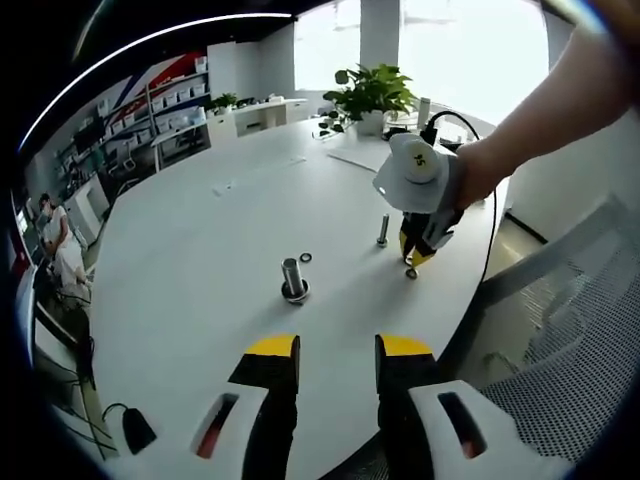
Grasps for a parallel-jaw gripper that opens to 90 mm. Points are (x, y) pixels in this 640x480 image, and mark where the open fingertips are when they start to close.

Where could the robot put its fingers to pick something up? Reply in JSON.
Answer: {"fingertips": [[278, 284], [309, 277]]}

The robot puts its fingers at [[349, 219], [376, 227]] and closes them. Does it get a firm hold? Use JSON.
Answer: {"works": false, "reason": "misses"}

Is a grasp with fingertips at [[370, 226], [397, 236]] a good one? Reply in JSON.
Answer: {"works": true}

